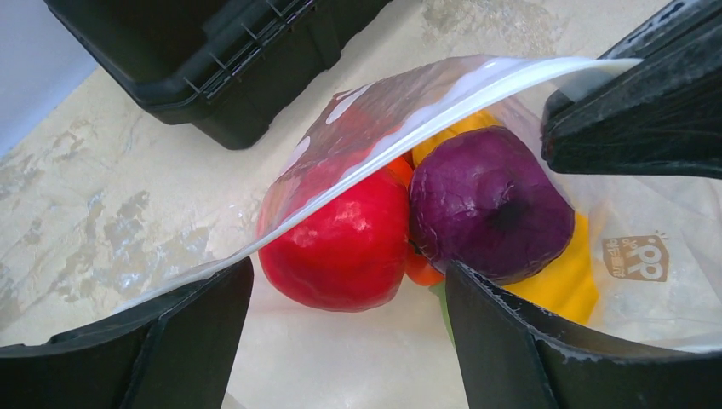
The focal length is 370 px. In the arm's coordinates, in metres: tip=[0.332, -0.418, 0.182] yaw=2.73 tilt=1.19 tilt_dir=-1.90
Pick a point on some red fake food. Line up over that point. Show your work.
Red fake food: pixel (335, 262)
Where the gripper would land: (349, 268)
Offset right in the picture ~ -0.006 m
Offset up in the picture ~ 0.003 m
Picture right, in the arm's axes = (cos(yaw), sin(yaw)) = (cos(2.73), sin(2.73)) = (-0.916, 0.400)
Picture up, in the arm's axes = (-sin(yaw), cos(yaw)) = (-0.400, -0.916)
Move = offset right * picture right + offset up * picture up = -0.006 * (-0.916, 0.400) + 0.003 * (-0.400, -0.916) = (0.004, -0.005) m
Target = tip + move = (0.332, -0.418) + (0.004, -0.005) = (0.336, -0.423) m
Length of the move = sqrt(0.004**2 + (-0.005)**2) = 0.006 m
Lined up already (within 0.02 m)? 0.006 < 0.02, so yes
